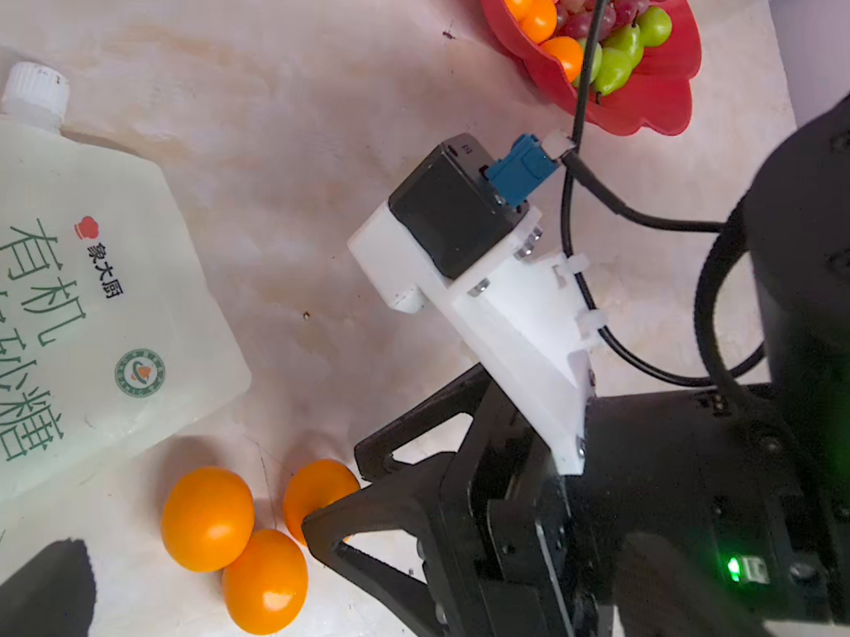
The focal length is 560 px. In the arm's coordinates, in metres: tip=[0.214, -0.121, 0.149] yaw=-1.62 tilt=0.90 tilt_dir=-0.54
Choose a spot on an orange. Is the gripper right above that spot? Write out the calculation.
Orange: pixel (206, 523)
Going straight down, the gripper lands at: (165, 504)
Offset right in the picture: about 0.012 m
Offset up in the picture: about -0.005 m
Picture right, in the arm's axes = (cos(yaw), sin(yaw)) = (cos(-1.62), sin(-1.62)) = (-0.049, -0.999)
Picture up, in the arm's axes = (-sin(yaw), cos(yaw)) = (0.999, -0.049)
Move = offset right * picture right + offset up * picture up = 0.012 * (-0.049, -0.999) + (-0.005) * (0.999, -0.049) = (-0.006, -0.012) m
New position = tip + move = (0.214, -0.121) + (-0.006, -0.012) = (0.208, -0.133) m
Length of the move = sqrt((-0.006)^2 + (-0.012)^2) = 0.013 m
Lined up (within 0.02 m)? 0.013 < 0.02, so yes
